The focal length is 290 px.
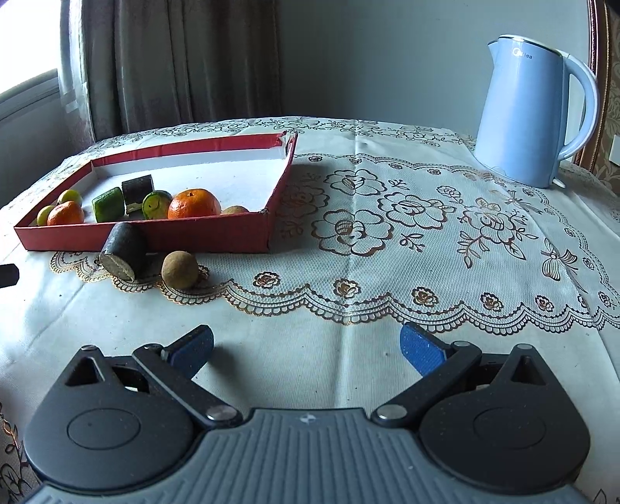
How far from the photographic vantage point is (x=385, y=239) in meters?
0.223

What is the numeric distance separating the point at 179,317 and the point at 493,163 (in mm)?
452

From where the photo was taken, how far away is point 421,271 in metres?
0.194

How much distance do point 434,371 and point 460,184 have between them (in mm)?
312

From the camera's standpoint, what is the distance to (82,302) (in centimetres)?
17.2

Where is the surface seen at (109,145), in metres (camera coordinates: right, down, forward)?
(-0.456, -0.260, 0.522)

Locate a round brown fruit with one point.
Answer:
(180, 269)

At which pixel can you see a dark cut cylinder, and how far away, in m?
[124, 250], 0.176 m

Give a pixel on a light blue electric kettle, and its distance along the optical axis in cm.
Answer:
[527,112], 28.7 cm

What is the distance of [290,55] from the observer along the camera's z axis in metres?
1.039

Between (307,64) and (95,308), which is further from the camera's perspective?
(307,64)

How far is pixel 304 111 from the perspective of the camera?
3.833ft

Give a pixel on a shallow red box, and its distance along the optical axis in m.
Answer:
[217,236], 0.200 m

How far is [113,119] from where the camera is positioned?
634 mm

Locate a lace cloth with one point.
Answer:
(426, 232)

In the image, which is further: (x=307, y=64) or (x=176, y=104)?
(x=307, y=64)

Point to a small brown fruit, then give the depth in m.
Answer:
(234, 209), 0.205 m

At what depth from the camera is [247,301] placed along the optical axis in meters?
0.175

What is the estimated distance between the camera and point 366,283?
18.6 cm

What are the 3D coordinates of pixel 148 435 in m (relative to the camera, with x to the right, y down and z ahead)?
(-0.032, 0.036, 0.044)

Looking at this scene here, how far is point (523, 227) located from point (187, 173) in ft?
1.276

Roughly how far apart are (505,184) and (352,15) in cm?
97.1

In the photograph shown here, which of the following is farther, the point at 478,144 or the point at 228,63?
the point at 228,63
